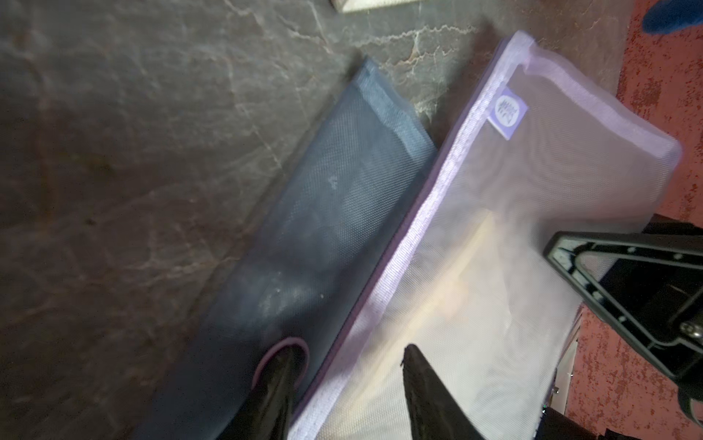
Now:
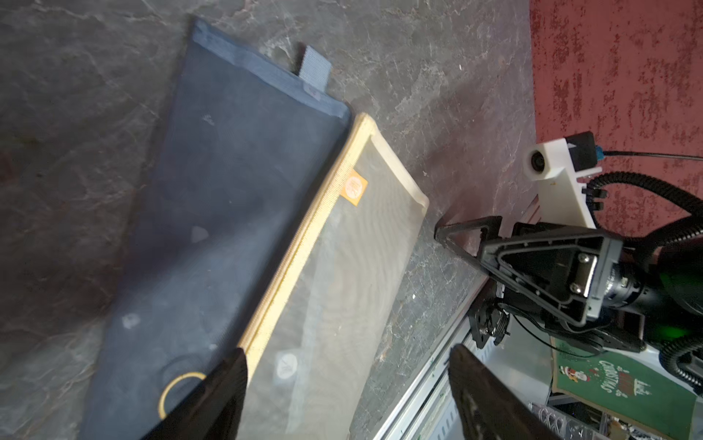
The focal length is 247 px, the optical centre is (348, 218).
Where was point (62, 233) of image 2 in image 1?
[87, 321]
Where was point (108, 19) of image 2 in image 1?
[269, 26]
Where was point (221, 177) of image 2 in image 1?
[322, 259]
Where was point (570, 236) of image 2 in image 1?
moved
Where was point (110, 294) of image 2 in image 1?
[119, 427]
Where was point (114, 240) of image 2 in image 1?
[159, 338]
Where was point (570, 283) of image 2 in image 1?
moved
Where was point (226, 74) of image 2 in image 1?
[369, 130]
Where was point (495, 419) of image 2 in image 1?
on the gripper
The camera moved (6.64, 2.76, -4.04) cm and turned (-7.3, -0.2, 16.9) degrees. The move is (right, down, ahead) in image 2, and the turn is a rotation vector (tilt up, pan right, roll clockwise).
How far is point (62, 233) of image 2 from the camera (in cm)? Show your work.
Match in image 1: (87, 321)
Lens distortion: small
With the camera's turn undone = (87, 321) rotated by (7.3, 0.2, -16.9) degrees = (138, 351)
Parallax in y = 351 - 233 = 118 px
Pixels from centre = 351 - 218 = 133 px
Depth = (focal length * move down - pixels from centre * move ahead) / parallax = (247 * 2.76 - 133 * (-4.04)) / 118 = (681.72 - (-537.32)) / 118 = 1219.04 / 118 = 10.3 cm
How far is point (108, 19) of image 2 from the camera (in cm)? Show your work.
Match in image 1: (269, 26)
Lens distortion: small, but non-square pixels can throw off triangulation
Estimated depth ≈ 11.0 cm
